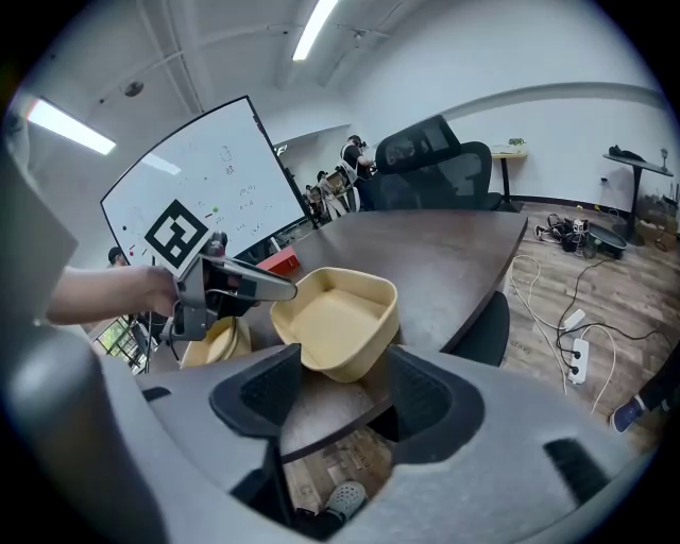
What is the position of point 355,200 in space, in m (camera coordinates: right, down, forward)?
(0.194, -0.971, 2.230)

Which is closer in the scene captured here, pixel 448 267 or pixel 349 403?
pixel 349 403

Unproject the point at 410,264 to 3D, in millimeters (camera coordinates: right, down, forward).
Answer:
(112, -5, 249)

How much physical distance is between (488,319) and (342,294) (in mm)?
192

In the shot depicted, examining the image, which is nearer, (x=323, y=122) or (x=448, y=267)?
(x=448, y=267)

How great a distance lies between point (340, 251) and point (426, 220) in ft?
0.777

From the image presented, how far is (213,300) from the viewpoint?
0.579 ft

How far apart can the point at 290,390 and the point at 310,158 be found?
4063mm

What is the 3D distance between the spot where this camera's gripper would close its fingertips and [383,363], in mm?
67

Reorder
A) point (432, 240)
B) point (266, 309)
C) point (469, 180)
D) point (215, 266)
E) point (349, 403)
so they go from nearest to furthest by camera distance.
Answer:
point (349, 403) < point (215, 266) < point (432, 240) < point (266, 309) < point (469, 180)

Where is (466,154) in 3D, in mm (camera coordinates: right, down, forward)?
(394, -355, 367)

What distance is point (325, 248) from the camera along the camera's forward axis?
0.505 m

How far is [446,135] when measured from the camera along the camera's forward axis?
0.376m

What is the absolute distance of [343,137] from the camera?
3.212 metres

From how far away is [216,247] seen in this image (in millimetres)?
158

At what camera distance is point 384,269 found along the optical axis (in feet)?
0.886

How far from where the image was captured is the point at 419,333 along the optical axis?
0.146m

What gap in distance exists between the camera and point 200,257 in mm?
127

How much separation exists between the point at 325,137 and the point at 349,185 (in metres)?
1.995

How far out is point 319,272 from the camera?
0.259m

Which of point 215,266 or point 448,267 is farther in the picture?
point 448,267

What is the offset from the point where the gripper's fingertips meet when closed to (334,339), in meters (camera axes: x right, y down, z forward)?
(-0.001, 0.020, 0.047)

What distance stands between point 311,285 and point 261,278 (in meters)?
0.096

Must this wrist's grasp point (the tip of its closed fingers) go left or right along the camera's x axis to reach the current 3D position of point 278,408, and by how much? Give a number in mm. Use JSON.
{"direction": "left", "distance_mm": 27}

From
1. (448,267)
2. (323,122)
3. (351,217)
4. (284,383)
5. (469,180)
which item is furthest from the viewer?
(323,122)

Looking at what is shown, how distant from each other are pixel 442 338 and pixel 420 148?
0.651m

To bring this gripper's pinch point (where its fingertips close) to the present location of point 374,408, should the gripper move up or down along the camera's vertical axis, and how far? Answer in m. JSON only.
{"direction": "down", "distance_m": 0.062}
